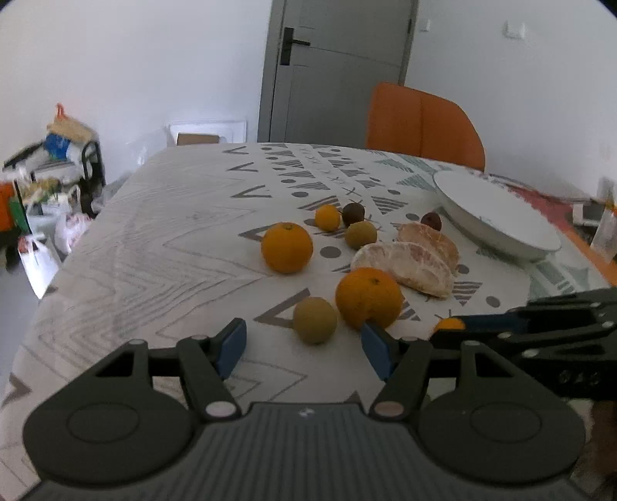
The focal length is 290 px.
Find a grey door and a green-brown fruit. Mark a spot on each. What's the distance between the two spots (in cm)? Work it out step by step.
Grey door: pixel (336, 69), depth ≈ 142.9 cm
Green-brown fruit: pixel (315, 320), depth ≈ 15.9 cm
Difference across the image ≈ 115.9 cm
Depth difference = 142.9 − 15.9 = 127.0 cm
Total distance = √(difference across the image² + depth difference²) = √(115.9² + 127.0²) = 171.9 cm
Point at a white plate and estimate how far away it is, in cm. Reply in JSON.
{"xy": [498, 216], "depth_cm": 36.2}
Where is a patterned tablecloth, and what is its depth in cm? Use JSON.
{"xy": [174, 231], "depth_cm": 23.4}
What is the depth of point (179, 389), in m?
0.125
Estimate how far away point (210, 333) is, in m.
0.160
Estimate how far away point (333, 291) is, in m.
0.208
